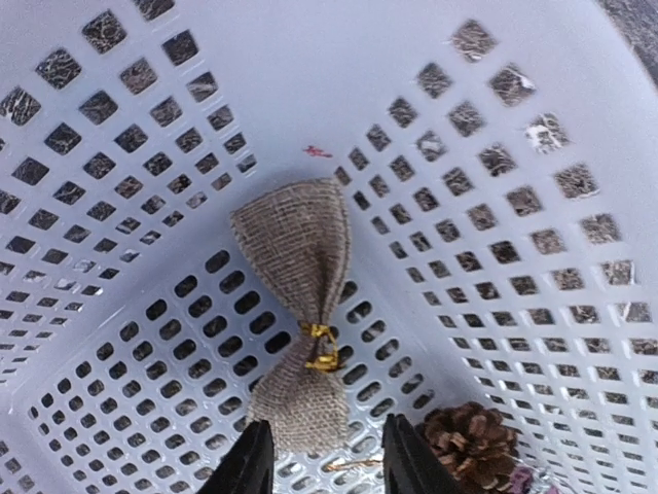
**Find the depth of the spot at pixel x=259, y=232. Give it in cm. Round it.**
12

**Estimate depth: the spot at pixel x=547, y=260. Give it in cm. Round it.**
7

**closest to cam between the spot at pixel x=461, y=102 and the spot at pixel x=161, y=262?**
spot at pixel x=461, y=102

